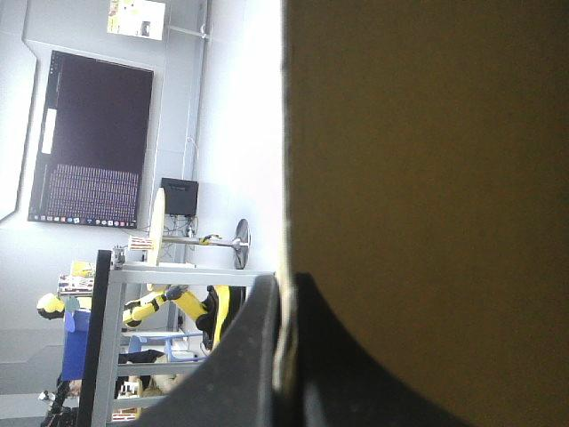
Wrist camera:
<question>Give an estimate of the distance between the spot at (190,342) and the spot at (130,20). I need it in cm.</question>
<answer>443 centimeters</answer>
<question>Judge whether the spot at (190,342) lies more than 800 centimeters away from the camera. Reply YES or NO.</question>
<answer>NO</answer>
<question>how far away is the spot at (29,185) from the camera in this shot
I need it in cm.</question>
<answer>580 centimeters</answer>
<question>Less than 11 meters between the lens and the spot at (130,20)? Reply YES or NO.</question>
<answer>YES</answer>
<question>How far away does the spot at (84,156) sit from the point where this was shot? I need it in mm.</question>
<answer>5978 millimeters</answer>
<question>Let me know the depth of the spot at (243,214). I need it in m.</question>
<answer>4.25 meters</answer>
